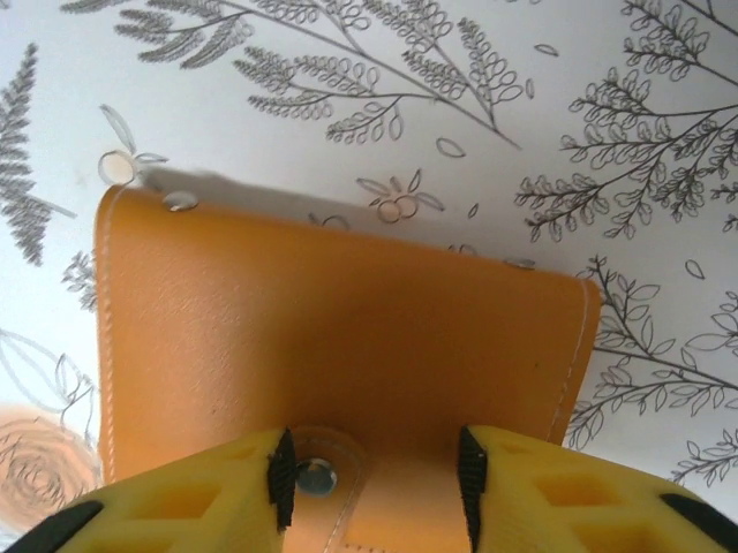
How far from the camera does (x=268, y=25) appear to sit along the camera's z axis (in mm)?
94

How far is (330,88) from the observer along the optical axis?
9.6cm

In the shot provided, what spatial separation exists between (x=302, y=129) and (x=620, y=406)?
0.326 feet

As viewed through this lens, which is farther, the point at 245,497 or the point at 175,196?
the point at 175,196

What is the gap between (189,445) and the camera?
10.6 centimetres

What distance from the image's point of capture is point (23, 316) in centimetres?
11.3

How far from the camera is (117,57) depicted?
98mm

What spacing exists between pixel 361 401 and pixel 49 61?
10.2cm

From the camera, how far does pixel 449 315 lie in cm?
9.2

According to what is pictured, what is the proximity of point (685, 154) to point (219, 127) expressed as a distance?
0.331ft

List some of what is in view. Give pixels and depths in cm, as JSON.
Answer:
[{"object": "orange card holder", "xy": [333, 324], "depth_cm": 9.4}]

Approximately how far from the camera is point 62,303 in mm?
111

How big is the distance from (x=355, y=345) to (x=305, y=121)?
50mm

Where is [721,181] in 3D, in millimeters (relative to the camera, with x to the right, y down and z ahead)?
(75, -20, 95)

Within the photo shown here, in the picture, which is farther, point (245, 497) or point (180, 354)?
point (180, 354)

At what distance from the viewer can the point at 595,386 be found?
0.353 feet

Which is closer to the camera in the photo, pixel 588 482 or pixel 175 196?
pixel 588 482

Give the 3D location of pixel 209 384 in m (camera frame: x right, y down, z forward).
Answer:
(-0.037, 0.024, 0.101)
